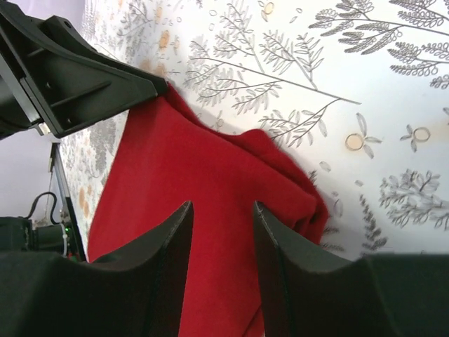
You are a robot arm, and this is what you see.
In this image, how far are the gripper's fingertips from the red cloth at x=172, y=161? Answer in a sentence. -> The red cloth is 9.0 cm away.
